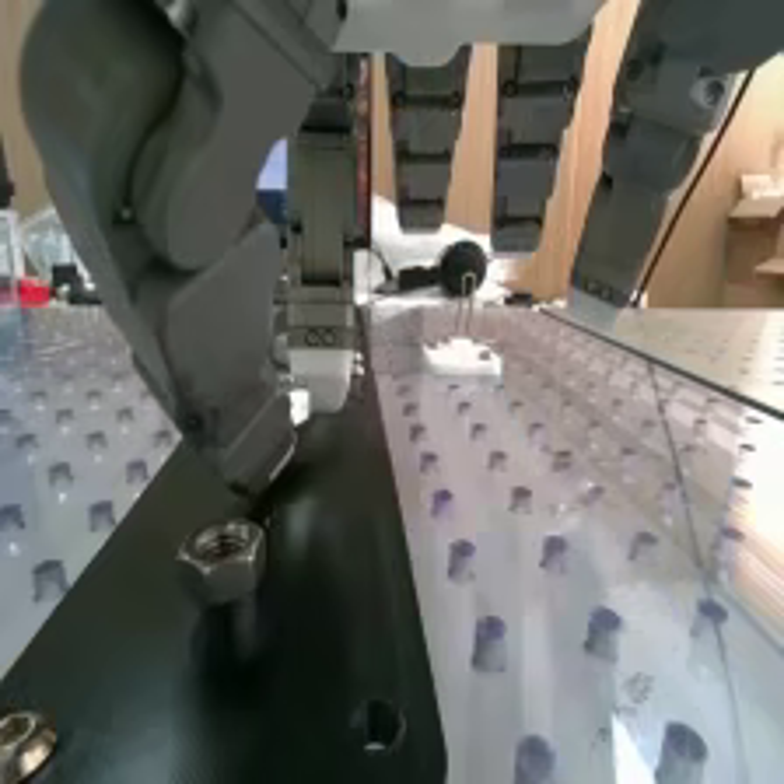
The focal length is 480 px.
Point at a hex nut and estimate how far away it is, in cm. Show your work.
Position in the image: (218, 561)
Opposite edges: (180, 561), (264, 561)
Span in the image = 264 − 180 = 84 px
True span ≈ 1.3 cm
Depth = focal length × true span / span in the image = 480 × 1.3 / 84 = 7.4 cm
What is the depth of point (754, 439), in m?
0.190
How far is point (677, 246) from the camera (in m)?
2.899
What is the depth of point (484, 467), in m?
0.165
